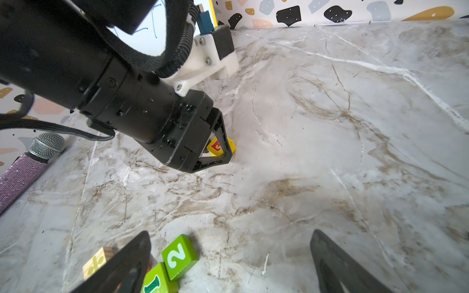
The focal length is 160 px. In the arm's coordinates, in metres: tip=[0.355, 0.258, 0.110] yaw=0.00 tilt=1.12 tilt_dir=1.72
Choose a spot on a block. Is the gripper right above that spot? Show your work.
Block: pixel (179, 256)
Going straight down, the gripper lands at: (259, 255)
Gap right in the picture ~ -0.083 m
Gap up in the picture ~ -0.001 m
Picture right, in the arm's axes = (cos(yaw), sin(yaw)) = (cos(0.00), sin(0.00)) = (1.000, 0.000)
Picture up, in the arm's axes = (-sin(yaw), cos(yaw)) = (0.000, 1.000)
Move = gap right * picture right + gap up * picture up = -0.083 * (1.000, 0.000) + (-0.001) * (0.000, 1.000) = (-0.083, -0.001) m
New position = tip + move = (0.355, 0.258) + (-0.083, -0.001) = (0.272, 0.257) m
Distance to move = sqrt((-0.083)**2 + (-0.001)**2) = 0.083 m
Lined up (within 0.02 m)? 0.083 >= 0.02, so no
